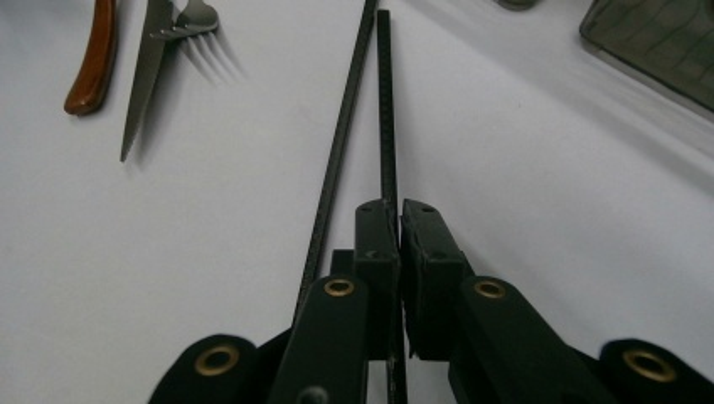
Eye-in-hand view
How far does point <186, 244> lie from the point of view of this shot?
137 mm
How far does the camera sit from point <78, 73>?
189 mm
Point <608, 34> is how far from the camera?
149 mm
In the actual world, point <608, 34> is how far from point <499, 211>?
91 mm
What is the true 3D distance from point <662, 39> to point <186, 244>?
193 mm
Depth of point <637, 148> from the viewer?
136 mm
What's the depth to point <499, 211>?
131 mm
